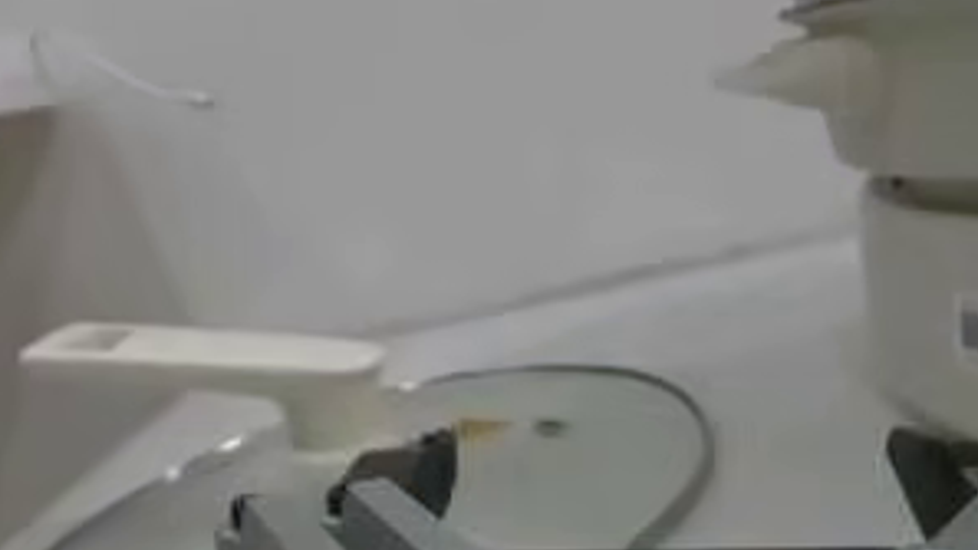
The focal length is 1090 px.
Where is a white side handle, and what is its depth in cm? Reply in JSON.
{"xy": [321, 377], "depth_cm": 42.3}
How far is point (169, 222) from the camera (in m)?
0.730
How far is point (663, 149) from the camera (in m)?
0.727
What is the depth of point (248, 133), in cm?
72.1
